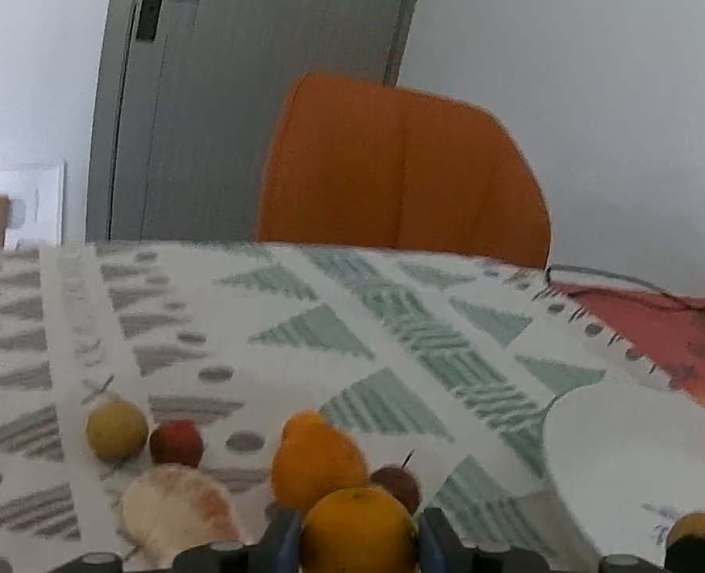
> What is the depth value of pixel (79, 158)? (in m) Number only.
1.49
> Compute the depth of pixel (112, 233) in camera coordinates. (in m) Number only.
1.61
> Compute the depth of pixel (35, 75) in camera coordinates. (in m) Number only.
1.34
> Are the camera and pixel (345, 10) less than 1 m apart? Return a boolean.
False
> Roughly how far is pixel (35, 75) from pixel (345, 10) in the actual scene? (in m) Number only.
0.90
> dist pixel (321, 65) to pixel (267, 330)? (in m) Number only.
1.49
